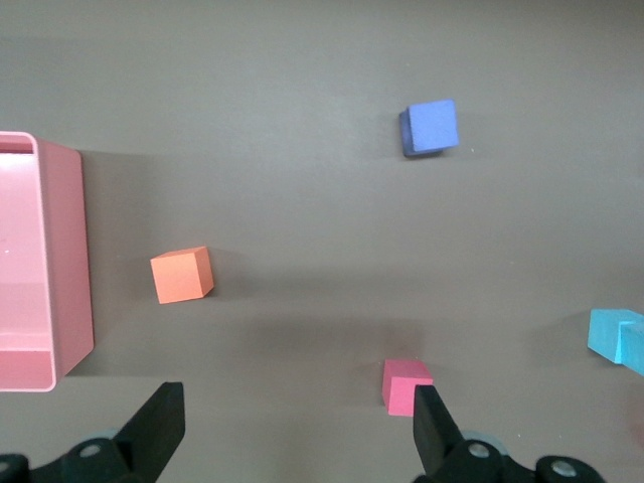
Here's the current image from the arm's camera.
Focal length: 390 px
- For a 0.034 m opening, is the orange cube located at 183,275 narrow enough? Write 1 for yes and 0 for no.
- 0
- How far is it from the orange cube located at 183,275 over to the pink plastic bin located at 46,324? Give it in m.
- About 0.252 m.
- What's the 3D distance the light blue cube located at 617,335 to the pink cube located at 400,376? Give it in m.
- About 0.312 m.
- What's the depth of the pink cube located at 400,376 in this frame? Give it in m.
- About 0.549 m.
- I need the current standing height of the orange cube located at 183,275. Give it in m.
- About 0.063 m.
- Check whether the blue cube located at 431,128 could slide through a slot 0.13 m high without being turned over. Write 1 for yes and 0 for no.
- 1
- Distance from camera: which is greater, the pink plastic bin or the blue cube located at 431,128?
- The pink plastic bin.
